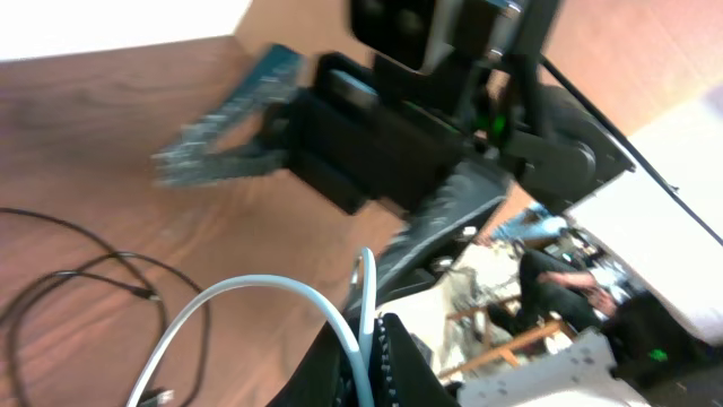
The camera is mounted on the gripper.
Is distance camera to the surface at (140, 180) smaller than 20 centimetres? no
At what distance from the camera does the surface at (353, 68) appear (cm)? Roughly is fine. 19 centimetres
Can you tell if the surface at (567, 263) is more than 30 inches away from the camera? yes
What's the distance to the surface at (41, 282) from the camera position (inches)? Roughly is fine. 15 inches
